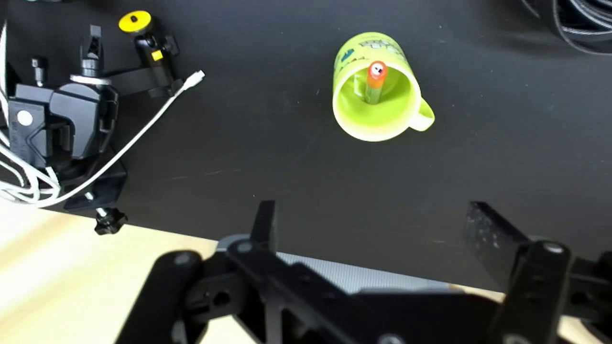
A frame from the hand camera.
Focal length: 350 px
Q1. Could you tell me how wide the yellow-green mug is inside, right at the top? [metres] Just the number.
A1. 0.08

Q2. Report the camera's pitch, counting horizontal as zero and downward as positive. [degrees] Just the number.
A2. 52

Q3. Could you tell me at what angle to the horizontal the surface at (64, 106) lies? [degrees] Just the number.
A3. 26

